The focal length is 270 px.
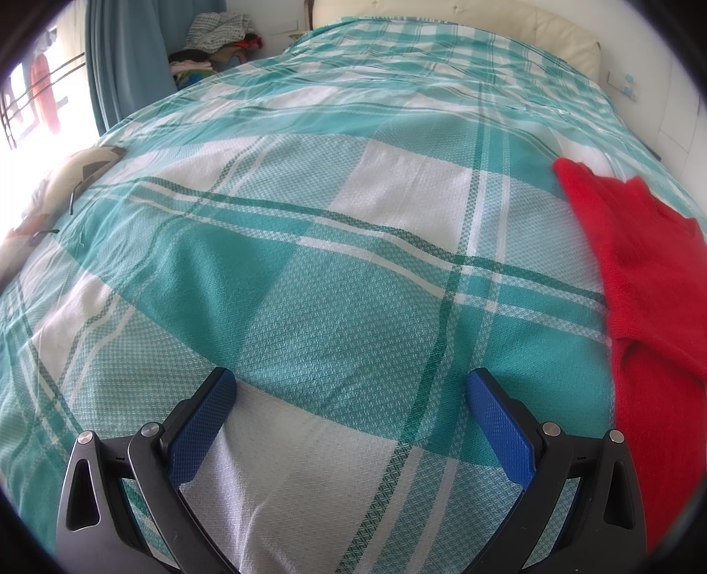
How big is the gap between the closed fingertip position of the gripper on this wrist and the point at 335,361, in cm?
3.8

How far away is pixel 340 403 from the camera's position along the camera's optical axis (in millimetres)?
85

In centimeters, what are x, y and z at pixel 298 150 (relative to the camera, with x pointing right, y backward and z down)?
(-3.8, -18.0, -10.5)

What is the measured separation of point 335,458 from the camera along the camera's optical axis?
73 millimetres

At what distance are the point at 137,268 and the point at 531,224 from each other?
0.236 m

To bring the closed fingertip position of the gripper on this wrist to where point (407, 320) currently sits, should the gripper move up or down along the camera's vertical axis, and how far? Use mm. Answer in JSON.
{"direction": "up", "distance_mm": 24}

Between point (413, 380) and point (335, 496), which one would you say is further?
point (413, 380)

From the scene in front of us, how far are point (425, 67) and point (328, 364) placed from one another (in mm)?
768

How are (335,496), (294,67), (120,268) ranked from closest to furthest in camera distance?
(335,496) < (120,268) < (294,67)

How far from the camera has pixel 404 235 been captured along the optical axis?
0.134 metres

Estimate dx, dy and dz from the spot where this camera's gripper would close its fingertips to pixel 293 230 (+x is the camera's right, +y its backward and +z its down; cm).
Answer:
(-3.0, -0.8, -6.7)

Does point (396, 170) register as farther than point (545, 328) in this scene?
Yes

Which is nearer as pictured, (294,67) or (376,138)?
(376,138)

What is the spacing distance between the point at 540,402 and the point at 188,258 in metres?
0.175

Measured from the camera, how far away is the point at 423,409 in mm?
83

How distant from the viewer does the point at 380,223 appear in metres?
0.140

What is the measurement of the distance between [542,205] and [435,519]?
0.599 ft

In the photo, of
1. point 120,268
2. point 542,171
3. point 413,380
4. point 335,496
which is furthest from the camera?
point 542,171

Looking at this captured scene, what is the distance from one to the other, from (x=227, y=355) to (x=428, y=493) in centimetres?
8.7

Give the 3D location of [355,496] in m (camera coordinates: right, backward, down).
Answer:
(0.001, -0.065, 0.061)

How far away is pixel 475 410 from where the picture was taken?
0.081 metres

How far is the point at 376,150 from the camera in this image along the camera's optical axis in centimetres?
17.2

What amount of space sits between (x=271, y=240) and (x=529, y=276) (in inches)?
5.21

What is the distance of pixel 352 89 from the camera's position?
0.277 m

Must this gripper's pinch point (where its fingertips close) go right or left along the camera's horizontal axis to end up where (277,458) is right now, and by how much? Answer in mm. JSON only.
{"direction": "left", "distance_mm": 23}

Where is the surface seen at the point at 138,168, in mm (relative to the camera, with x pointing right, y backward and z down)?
(-258, -231, -152)

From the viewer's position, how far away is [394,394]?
8.6cm
